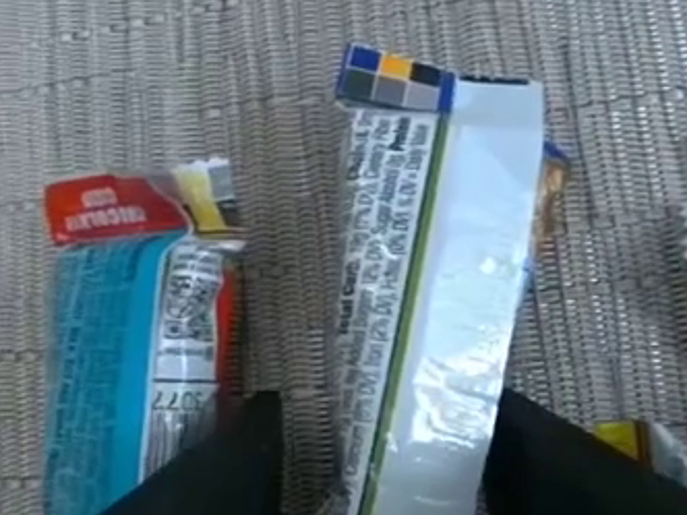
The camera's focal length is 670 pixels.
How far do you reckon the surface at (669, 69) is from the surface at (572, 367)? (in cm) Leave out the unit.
4.9

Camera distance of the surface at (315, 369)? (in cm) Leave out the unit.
10.9

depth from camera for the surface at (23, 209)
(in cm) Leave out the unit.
12.3

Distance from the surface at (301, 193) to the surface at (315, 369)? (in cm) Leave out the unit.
3.0

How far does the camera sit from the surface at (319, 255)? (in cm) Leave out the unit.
11.2

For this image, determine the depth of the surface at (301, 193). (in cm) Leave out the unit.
11.5

